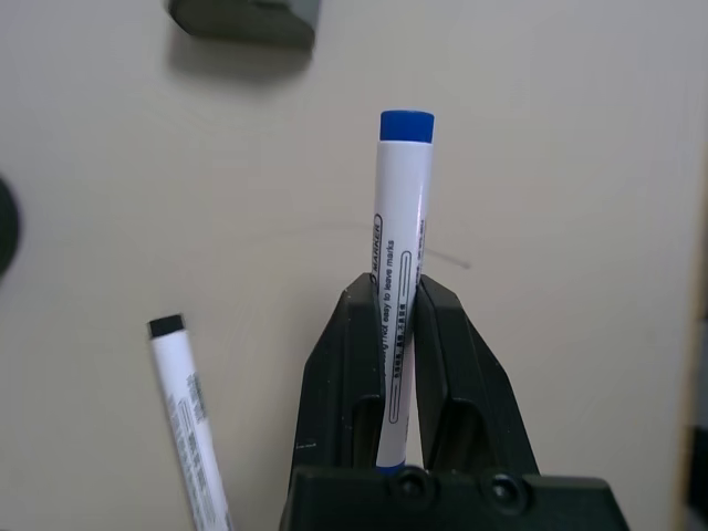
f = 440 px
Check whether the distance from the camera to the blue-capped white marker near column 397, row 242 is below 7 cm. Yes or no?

no

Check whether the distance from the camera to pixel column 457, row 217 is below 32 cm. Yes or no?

yes

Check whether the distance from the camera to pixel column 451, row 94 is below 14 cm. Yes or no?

no

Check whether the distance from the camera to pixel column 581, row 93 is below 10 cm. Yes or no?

no

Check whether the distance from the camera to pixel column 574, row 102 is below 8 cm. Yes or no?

no

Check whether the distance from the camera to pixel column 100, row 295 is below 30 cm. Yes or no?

yes

